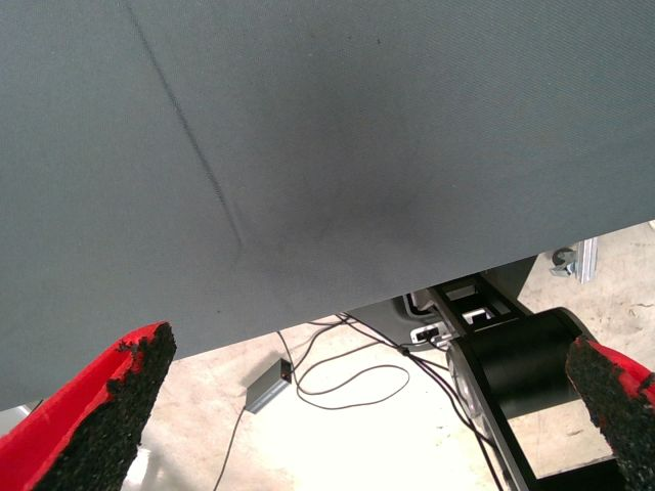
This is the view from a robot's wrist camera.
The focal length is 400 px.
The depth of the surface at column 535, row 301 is 147.4 cm.
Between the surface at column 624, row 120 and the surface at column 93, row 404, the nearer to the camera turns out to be the surface at column 93, row 404.
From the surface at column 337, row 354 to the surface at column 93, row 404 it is 152.0 cm.
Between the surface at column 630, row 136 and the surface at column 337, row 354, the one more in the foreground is the surface at column 630, row 136.
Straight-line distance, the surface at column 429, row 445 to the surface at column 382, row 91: 200.4 cm.
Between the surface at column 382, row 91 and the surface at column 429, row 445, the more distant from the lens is the surface at column 429, row 445.
